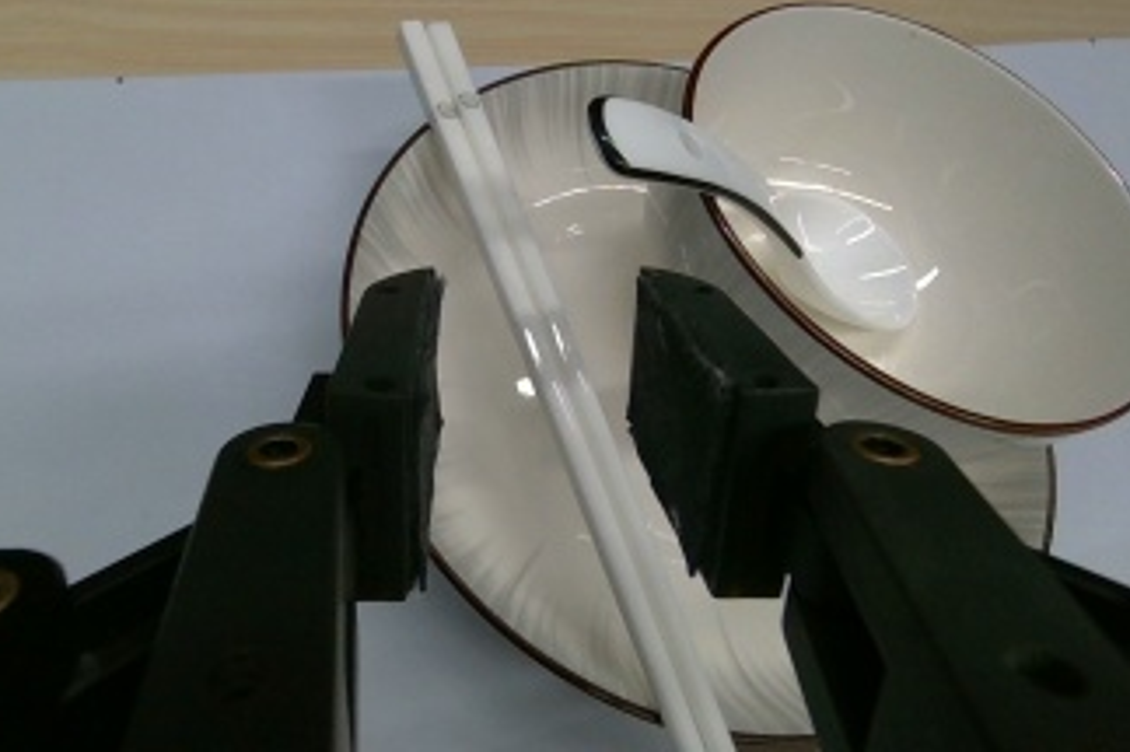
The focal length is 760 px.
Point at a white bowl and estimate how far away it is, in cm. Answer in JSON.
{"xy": [865, 110], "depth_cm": 20.3}
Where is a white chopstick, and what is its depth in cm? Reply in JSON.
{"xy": [432, 50], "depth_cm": 20.2}
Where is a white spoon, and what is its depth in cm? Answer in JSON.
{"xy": [848, 274], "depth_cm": 20.5}
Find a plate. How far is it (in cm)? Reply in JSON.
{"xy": [509, 533], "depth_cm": 17.5}
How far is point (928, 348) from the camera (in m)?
0.197
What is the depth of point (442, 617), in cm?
17.0
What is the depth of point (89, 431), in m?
0.173
